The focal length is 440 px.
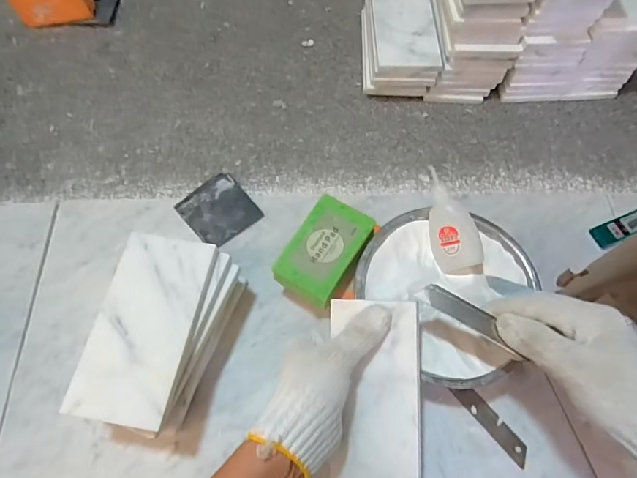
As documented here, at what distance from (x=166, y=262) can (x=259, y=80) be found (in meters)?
0.318

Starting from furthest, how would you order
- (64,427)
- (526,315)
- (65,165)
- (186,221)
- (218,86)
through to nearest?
(218,86) → (65,165) → (186,221) → (64,427) → (526,315)

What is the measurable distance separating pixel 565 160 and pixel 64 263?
58.0 centimetres

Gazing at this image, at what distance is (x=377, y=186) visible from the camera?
0.515 meters

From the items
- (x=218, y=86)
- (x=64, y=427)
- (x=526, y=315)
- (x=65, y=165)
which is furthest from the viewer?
(x=218, y=86)

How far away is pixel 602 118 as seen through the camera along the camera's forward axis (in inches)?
22.11

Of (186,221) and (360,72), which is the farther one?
(360,72)

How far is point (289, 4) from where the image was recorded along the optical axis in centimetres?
65.5

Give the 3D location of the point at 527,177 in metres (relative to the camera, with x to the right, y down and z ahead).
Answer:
(0.248, -0.073, 0.519)

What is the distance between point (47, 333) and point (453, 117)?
51.0 cm

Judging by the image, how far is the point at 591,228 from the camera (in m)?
0.476

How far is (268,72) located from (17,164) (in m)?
0.326

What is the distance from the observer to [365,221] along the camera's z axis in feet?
1.374

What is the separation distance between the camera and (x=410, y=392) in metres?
0.347

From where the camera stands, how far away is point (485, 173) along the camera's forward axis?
52.0 centimetres

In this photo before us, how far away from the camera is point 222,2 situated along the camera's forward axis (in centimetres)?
65.7

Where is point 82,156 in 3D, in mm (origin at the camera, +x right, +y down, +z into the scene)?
(-282, -99, 537)

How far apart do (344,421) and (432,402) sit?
0.294 ft

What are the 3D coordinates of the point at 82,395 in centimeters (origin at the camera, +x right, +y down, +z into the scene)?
(-17.5, 11.6, 33.4)

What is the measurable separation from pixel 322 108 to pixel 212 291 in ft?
0.985

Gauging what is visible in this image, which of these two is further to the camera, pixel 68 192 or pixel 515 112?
pixel 515 112

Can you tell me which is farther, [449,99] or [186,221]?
[449,99]

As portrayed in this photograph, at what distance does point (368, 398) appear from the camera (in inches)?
14.26
